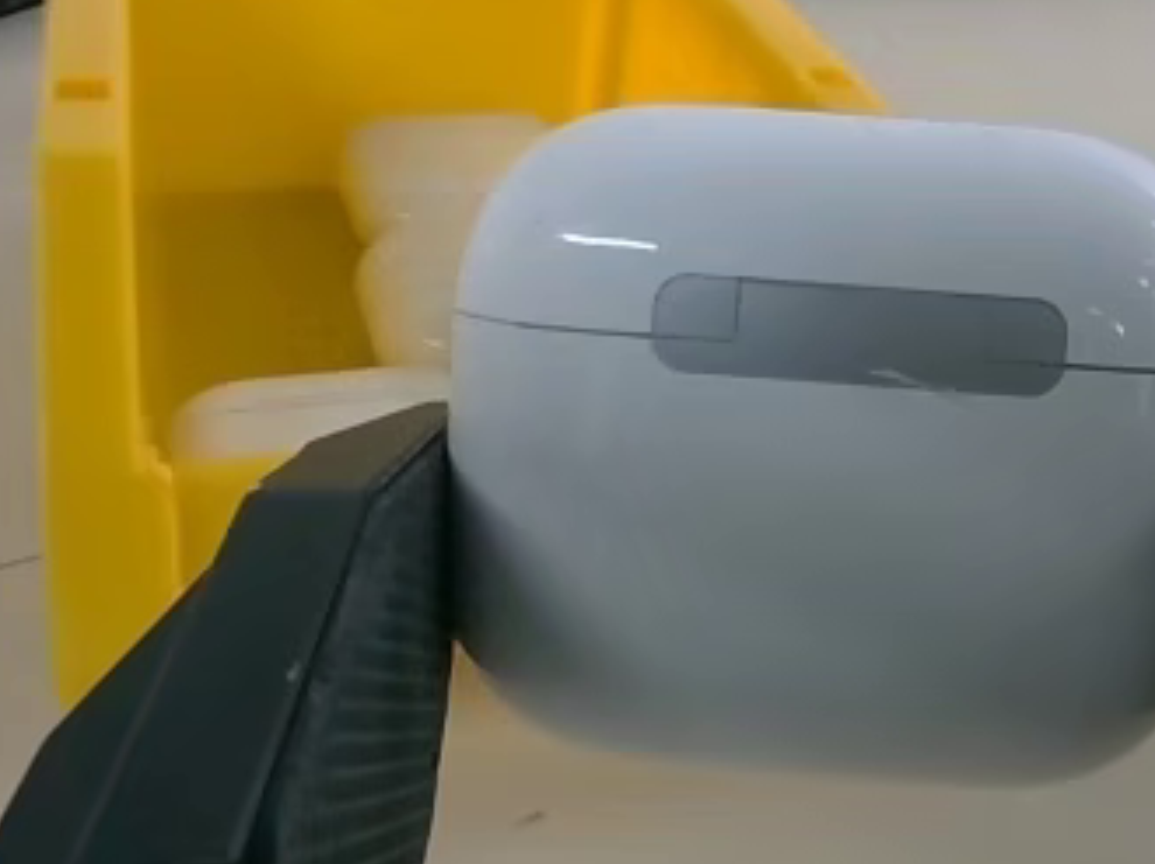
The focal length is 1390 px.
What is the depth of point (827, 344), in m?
0.085
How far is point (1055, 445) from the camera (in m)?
0.084
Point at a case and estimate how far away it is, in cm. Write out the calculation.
Pixel: (845, 438)
Edge pixels: (818, 768), (863, 116)
Span in the image = sqrt((863 - 818)**2 + (768 - 116)**2) = 654 px
Real span ~ 4.3 cm
Distance = focal length * real span / span in the image = 1390 * 4.3 / 654 = 9.1 cm
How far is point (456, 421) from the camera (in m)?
0.090
